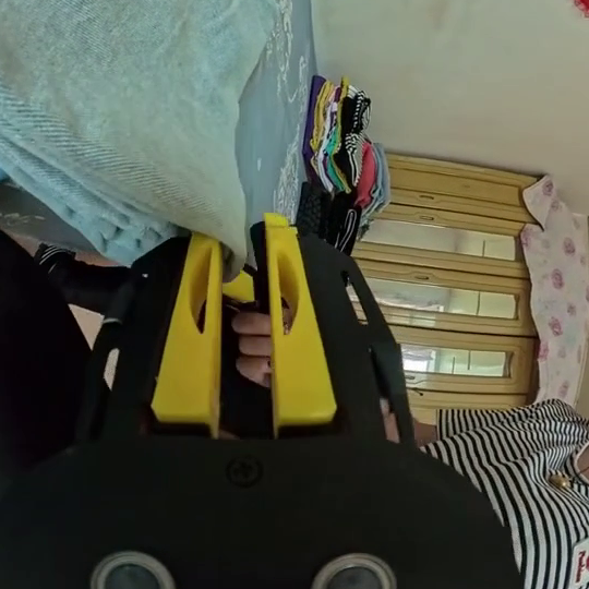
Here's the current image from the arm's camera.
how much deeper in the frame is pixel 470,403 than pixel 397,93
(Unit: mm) 485 millimetres
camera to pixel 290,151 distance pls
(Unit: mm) 706 millimetres
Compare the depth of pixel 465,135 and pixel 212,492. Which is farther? Pixel 465,135
